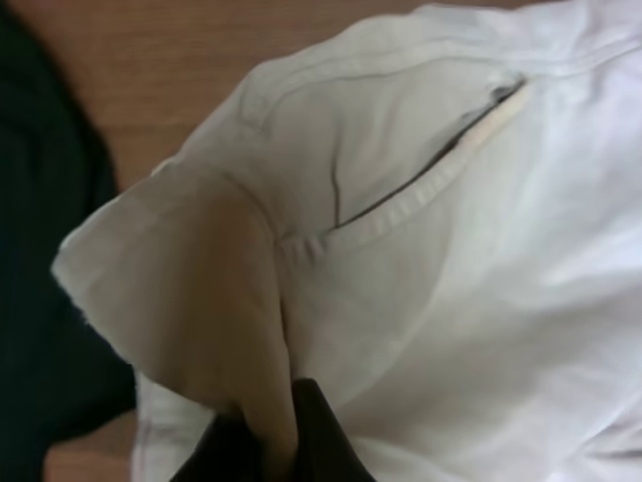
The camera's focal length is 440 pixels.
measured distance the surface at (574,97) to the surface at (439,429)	7.5 in
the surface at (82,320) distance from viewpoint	10.1 in
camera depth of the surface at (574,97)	9.7 in
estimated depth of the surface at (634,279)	9.5 in
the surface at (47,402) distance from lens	10.1 in
